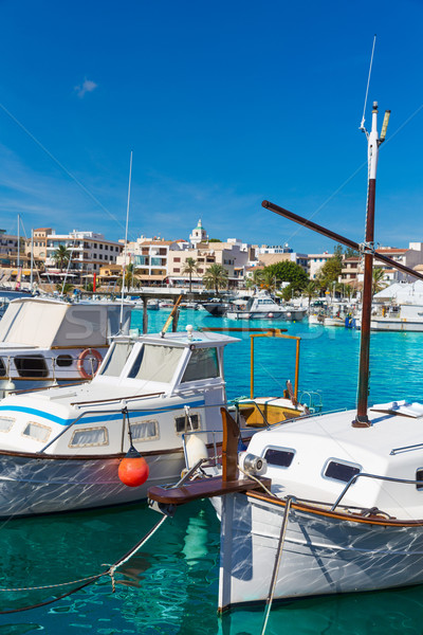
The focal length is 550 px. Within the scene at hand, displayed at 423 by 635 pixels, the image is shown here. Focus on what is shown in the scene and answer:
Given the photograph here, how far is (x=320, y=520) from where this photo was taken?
296 inches

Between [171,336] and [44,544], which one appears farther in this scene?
[171,336]

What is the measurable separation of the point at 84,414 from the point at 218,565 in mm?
3679

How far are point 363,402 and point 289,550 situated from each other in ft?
10.3

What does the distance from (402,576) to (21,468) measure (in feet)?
21.9

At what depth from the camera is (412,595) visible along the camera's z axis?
27.9 ft

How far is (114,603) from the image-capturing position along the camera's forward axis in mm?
8242

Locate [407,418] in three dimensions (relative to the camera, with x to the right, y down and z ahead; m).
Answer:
(3.73, 1.92, 10.45)

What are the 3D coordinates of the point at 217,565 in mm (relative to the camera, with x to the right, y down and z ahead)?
(99, 4235, 9391)

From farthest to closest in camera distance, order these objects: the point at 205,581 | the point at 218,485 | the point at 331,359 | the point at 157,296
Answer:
1. the point at 331,359
2. the point at 157,296
3. the point at 205,581
4. the point at 218,485

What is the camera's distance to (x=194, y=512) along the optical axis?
1143 cm

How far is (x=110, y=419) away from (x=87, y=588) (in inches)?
127

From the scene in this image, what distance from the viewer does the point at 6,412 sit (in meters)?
11.3

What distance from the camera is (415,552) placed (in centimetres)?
819

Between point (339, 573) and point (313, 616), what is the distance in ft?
2.40

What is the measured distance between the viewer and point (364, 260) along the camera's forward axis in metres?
10.4

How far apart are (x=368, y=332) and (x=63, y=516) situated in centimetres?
692

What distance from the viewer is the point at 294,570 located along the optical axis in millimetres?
7840

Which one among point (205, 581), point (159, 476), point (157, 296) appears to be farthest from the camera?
point (157, 296)

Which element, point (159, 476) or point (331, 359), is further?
point (331, 359)

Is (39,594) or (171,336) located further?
(171,336)

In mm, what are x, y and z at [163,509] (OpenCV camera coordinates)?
(-642, 2562, 7340)

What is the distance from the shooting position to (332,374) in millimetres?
32688
